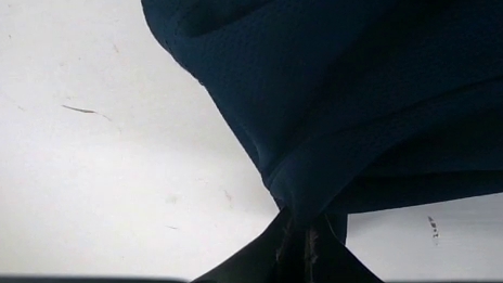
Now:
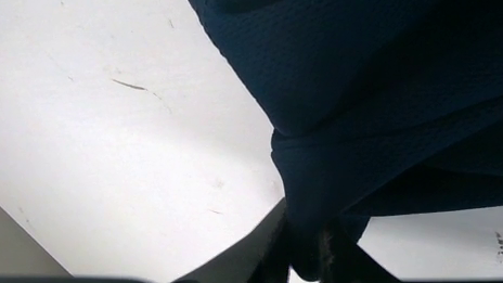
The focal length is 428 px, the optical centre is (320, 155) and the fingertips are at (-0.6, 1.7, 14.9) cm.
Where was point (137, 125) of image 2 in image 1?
[87, 147]
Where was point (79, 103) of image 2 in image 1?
[29, 131]
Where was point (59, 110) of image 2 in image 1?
[8, 140]
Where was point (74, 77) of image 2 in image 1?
[24, 106]
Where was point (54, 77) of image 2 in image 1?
[3, 108]
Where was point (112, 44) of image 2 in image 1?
[60, 72]
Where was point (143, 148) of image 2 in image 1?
[95, 169]
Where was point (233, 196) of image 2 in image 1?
[188, 210]
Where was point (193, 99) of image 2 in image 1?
[142, 117]
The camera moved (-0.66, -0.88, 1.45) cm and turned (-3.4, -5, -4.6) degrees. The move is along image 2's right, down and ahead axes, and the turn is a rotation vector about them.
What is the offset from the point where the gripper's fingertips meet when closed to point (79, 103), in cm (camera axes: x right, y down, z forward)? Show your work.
Same point in image 1: (29, 131)
Lens distortion: small
Corrected for the turn = (29, 131) rotated by (3.4, 5, 4.6) degrees = (83, 87)
Disparity in y = 87 − 103 = -16 px
Pixels from centre = 87 − 155 = -68 px
Depth = (focal length × move down − pixels from centre × move ahead) ÷ disparity = (428 × (-0.88) − (-68) × 1.45) ÷ (-16) = (-376.64 − (-98.6)) ÷ (-16) = -278.04 ÷ (-16) = 17.4 cm
Right of the camera = (x − centre x) × depth ÷ focal length = (79 − 320) × 17.4 ÷ 428 = -9.8 cm
Down from the camera = (y − centre y) × depth ÷ focal length = (103 − 155) × 17.4 ÷ 428 = -2.1 cm
From the fingertips = (right, down, depth) − fingertips = (-9.8, -2.1, 17.4) − (-0.6, 1.7, 14.9) = (-9.2, -3.8, 2.5) cm
Between the fingers? no
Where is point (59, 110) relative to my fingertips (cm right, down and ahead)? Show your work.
Same point in image 1: (8, 140)
Lens distortion: small
Corrected for the turn = (8, 140) rotated by (3.4, 5, 4.6) degrees = (63, 94)
Disparity in y = 94 − 110 = -16 px
Pixels from centre = 94 − 155 = -61 px
Depth = (focal length × move down − pixels from centre × move ahead) ÷ disparity = (428 × (-0.88) − (-61) × 1.45) ÷ (-16) = (-376.64 − (-88.45)) ÷ (-16) = -288.19 ÷ (-16) = 18.0 cm
Right of the camera ≈ -11.2 cm
Down from the camera ≈ -2.0 cm
From the fingertips = (right, down, depth) − fingertips = (-11.2, -2.0, 18.0) − (-0.6, 1.7, 14.9) = (-10.6, -3.7, 3.1) cm
Between the fingers? no
